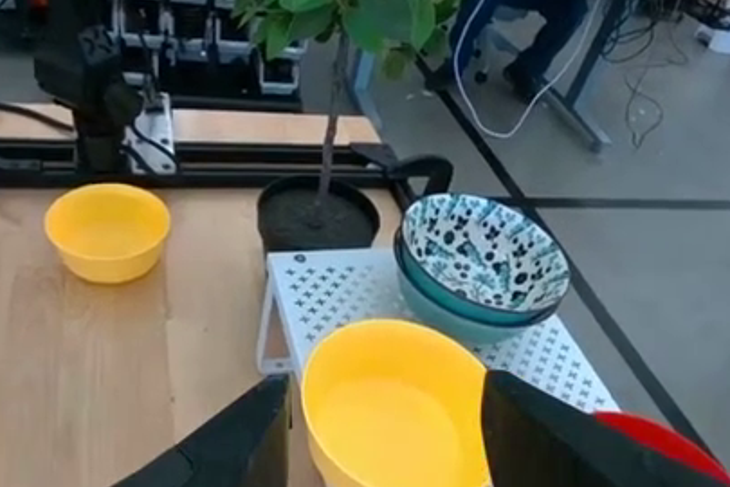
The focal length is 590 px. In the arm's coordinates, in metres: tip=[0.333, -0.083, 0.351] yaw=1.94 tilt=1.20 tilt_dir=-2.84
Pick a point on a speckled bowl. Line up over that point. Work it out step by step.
Speckled bowl: pixel (483, 255)
Spot straight below the gripper: below the image
Error right in the image ≈ 0.139 m
Error up in the image ≈ 0.285 m
Image right, in the arm's axes = (cos(yaw), sin(yaw)) = (cos(1.94), sin(1.94)) = (-0.361, 0.933)
Image up, in the arm's axes = (-sin(yaw), cos(yaw)) = (-0.933, -0.361)
Move = error right · image right + error up · image up = 0.139 · (-0.361, 0.933) + 0.285 · (-0.933, -0.361) = (-0.316, 0.027) m
New position = tip + move = (0.333, -0.083) + (-0.316, 0.027) = (0.017, -0.056) m
Distance to move = √((-0.316)² + 0.027²) = 0.317 m
Lined up to begin with (within 0.02 m)? 0.317 ≥ 0.02, so no
